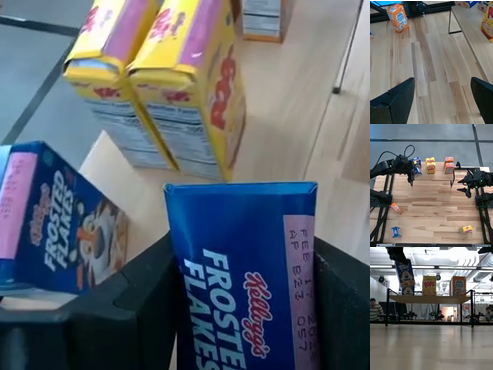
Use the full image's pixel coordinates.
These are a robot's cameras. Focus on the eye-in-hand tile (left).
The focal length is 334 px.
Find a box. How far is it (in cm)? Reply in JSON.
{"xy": [246, 272], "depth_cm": 7.9}
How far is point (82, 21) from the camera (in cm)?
199.1
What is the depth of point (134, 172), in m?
0.301
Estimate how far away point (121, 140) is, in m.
0.258
